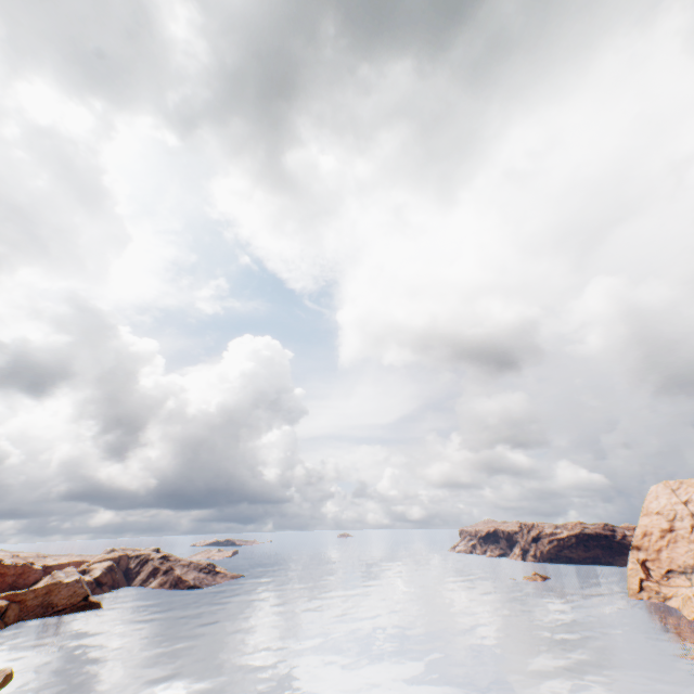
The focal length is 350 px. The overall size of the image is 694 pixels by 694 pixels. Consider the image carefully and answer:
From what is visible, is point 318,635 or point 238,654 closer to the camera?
point 238,654

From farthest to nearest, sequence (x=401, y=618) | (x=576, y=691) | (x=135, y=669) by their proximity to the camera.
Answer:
(x=401, y=618), (x=135, y=669), (x=576, y=691)

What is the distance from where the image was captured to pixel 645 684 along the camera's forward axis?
4531cm

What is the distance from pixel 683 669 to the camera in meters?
49.2

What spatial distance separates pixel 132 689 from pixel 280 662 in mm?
20424

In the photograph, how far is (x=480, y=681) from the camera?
47.2 meters

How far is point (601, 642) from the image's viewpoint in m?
59.7

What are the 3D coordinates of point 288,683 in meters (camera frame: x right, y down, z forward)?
(-8.01, 46.48, 47.91)

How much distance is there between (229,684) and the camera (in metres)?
48.0

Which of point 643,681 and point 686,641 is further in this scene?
point 686,641

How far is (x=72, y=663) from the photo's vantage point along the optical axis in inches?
2226

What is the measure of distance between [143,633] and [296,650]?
34303 mm

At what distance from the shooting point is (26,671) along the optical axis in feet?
176

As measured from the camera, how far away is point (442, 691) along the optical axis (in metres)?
44.9

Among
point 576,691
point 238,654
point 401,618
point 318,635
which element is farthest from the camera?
point 401,618

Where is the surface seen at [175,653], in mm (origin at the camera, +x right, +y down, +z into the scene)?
(-29502, 52583, 59562)

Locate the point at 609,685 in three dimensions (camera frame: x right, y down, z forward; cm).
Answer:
(3429, 4419, 4525)

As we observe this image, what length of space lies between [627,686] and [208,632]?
69.9 metres

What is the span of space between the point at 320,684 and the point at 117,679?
2994cm

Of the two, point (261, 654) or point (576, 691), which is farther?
point (261, 654)

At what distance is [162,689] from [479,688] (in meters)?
42.6

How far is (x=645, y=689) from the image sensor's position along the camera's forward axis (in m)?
44.2

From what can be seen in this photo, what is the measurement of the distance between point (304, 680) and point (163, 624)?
4582 cm
